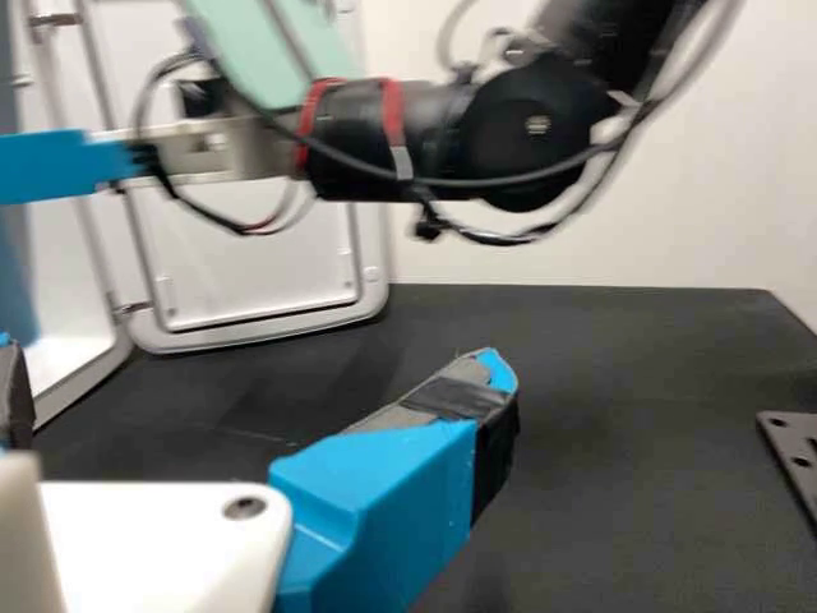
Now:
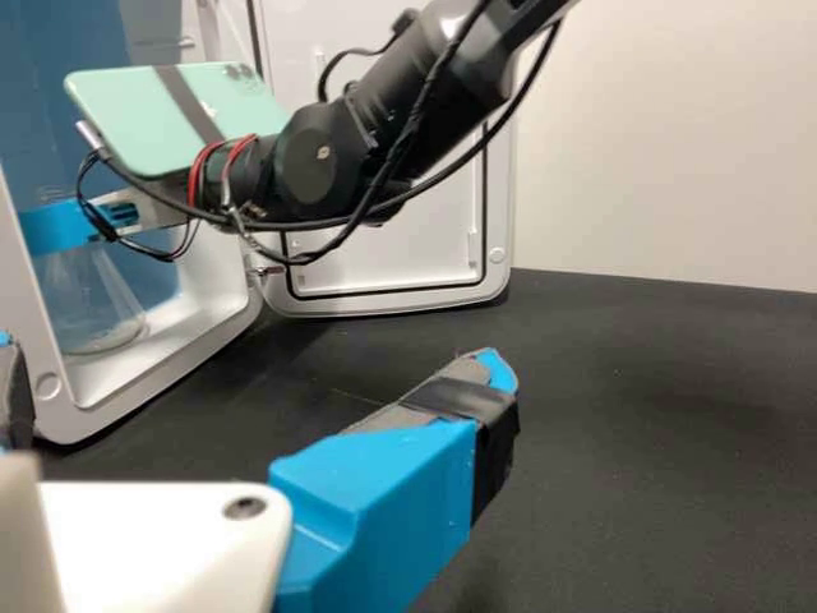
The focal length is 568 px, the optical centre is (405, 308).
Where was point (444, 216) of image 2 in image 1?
[315, 239]
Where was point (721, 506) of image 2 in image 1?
[557, 496]
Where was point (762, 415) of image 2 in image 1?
[603, 406]
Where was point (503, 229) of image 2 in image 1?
[375, 248]
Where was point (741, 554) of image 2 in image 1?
[568, 540]
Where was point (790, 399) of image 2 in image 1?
[629, 388]
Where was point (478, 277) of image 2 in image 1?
[355, 297]
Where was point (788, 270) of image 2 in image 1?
[638, 268]
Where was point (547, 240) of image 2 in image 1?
[425, 255]
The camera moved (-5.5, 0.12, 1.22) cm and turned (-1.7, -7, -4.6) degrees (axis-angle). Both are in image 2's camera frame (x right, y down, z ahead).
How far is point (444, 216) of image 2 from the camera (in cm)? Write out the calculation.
Same point in image 1: (315, 239)
Lens distortion: small
Corrected for the turn = (315, 239) rotated by (1.7, 7, 4.6) degrees = (391, 219)
Disparity in x = 391 - 444 = -53 px
Pixels from centre = 391 - 405 = -14 px
Depth = (focal length * move right - pixels from centre * move ahead) / disparity = (568 * (-5.5) - (-14) * 1.22) / (-53) = (-3124 - (-17.08)) / (-53) = -3106.92 / (-53) = 58.6 cm
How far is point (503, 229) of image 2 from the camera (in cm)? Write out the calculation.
Same point in image 1: (375, 248)
Lens distortion: small
Corrected for the turn = (375, 248) rotated by (1.7, 7, 4.6) degrees = (450, 231)
Disparity in x = 450 - 503 = -53 px
Pixels from centre = 450 - 405 = 45 px
Depth = (focal length * move right - pixels from centre * move ahead) / disparity = (568 * (-5.5) - 45 * 1.22) / (-53) = (-3124 - 54.9) / (-53) = -3178.9 / (-53) = 60.0 cm
